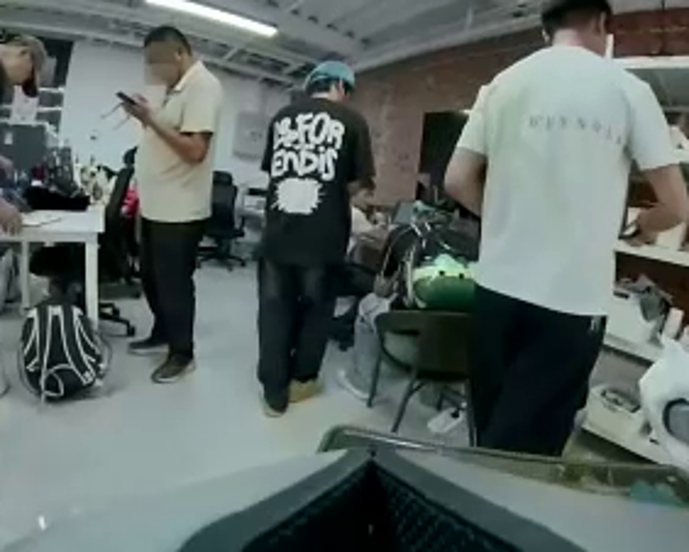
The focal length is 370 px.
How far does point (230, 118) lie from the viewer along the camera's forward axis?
4.710m

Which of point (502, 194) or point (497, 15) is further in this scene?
point (497, 15)

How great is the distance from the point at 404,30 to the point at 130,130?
362.5 centimetres

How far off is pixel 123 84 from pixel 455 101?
13.618ft

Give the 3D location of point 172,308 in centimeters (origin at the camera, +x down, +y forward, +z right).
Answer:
(16.5, 175.3, -85.9)

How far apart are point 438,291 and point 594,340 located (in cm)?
55.8

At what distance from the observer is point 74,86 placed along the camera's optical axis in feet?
12.499

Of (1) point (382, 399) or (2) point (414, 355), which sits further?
(1) point (382, 399)

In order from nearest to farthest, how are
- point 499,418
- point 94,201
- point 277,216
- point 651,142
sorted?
point 651,142
point 499,418
point 277,216
point 94,201

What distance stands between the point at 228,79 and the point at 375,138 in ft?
7.798

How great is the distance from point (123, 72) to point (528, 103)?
5202 millimetres

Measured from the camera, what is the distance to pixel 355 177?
1.521m

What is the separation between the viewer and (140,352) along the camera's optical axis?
2.003 metres

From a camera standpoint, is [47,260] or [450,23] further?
[450,23]

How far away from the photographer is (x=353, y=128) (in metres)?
1.448

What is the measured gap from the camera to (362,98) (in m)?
3.902

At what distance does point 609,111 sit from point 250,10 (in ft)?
12.202

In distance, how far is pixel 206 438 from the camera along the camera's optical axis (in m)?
1.427

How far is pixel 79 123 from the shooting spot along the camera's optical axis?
156.77 inches

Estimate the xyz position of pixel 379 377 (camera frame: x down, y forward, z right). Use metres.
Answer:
(0.553, 1.963, 0.191)

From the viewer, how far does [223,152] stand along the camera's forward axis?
4.802m

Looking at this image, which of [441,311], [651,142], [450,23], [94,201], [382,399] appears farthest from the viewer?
[450,23]

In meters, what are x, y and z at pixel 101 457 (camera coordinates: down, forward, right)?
(0.685, 1.178, -0.918)
